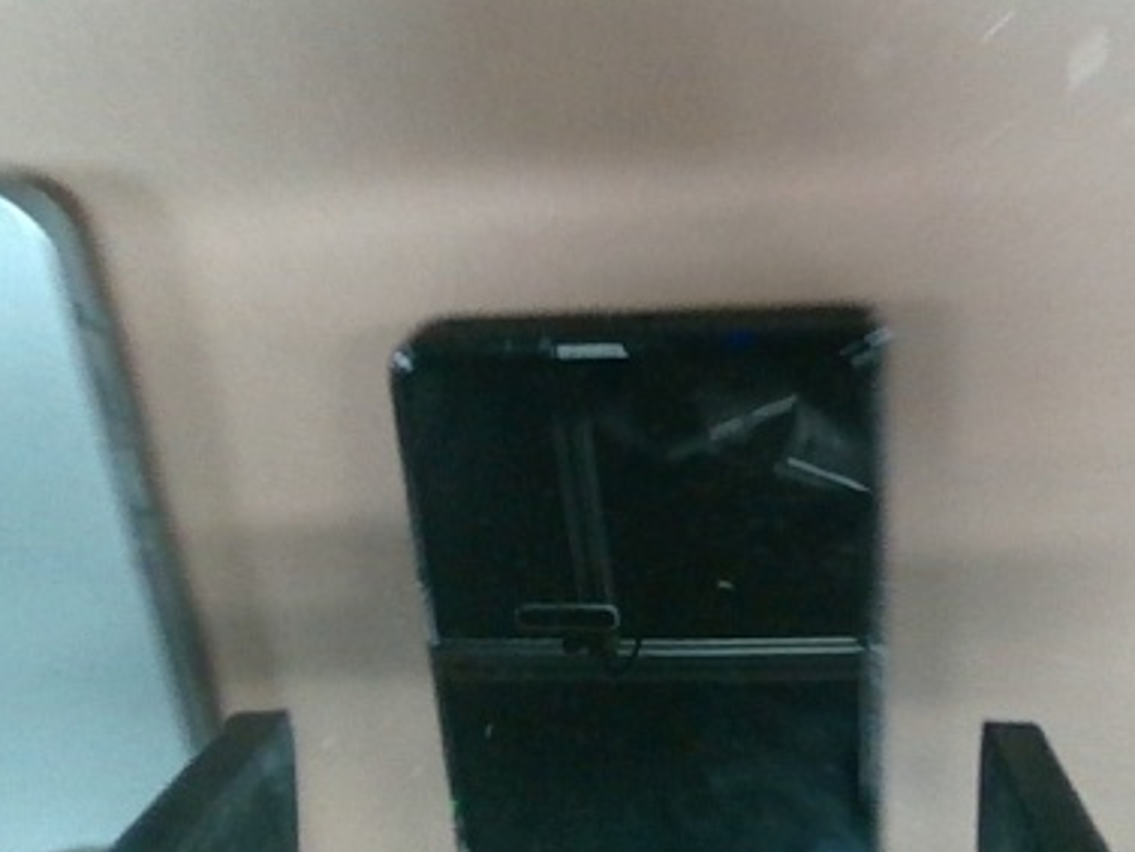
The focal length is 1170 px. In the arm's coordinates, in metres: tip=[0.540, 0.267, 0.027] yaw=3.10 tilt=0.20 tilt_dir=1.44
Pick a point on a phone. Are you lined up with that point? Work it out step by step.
Phone: pixel (645, 624)
Going straight down, the gripper lands at: (656, 689)
Error right in the picture ≈ -0.001 m
Error up in the picture ≈ 0.012 m
Picture right, in the arm's axes = (cos(yaw), sin(yaw)) = (cos(3.10), sin(3.10)) = (-0.999, 0.042)
Picture up, in the arm's axes = (-sin(yaw), cos(yaw)) = (-0.042, -0.999)
Move = error right × picture right + error up × picture up = -0.001 × (-0.999, 0.042) + 0.012 × (-0.042, -0.999) = (0.000, -0.012) m
New position = tip + move = (0.540, 0.267) + (0.000, -0.012) = (0.540, 0.255) m
Distance to move = √(0.000² + (-0.012)²) = 0.012 m
Lined up (within 0.02 m)? 0.012 < 0.02, so yes
